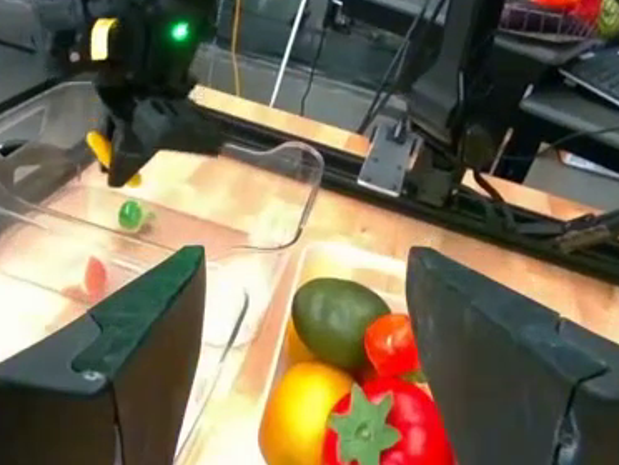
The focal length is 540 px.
Gripper needs to face the red pepper located at (393, 354). What's the shift across and up/down?
a) 5.8 cm left, 13.1 cm down
b) 5.8 cm right, 13.1 cm down
c) 5.8 cm left, 13.1 cm up
d) 5.8 cm right, 13.1 cm up
Answer: b
What's the forward offset of the red pepper located at (393, 354) from the fingertips along the tool axis?
a) 13.9 cm
b) 30.3 cm
Answer: a
